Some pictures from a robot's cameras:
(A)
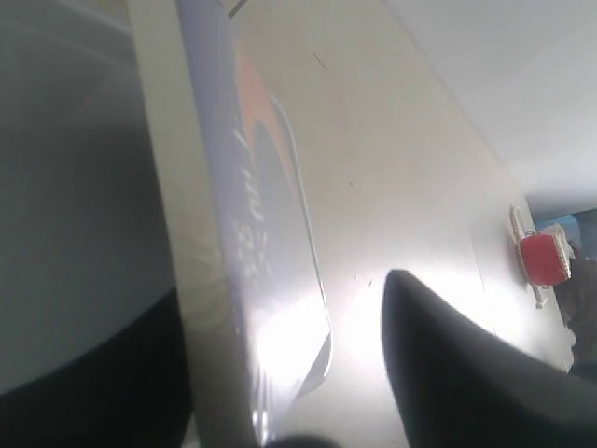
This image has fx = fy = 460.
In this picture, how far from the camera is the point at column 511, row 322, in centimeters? 88.8 centimeters.
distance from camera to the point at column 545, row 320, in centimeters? 131.0 centimeters.
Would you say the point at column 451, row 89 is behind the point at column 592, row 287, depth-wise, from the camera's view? No.
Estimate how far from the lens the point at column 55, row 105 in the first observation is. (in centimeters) 18.6 centimeters.
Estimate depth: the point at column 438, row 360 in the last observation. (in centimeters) 8.3 centimeters.
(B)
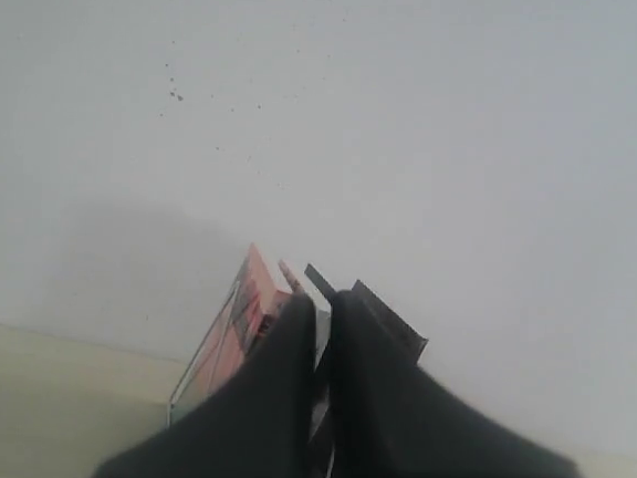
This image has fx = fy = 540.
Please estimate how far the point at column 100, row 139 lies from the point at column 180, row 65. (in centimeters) 12.1 centimeters.
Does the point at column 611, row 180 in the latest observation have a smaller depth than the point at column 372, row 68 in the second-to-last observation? No.
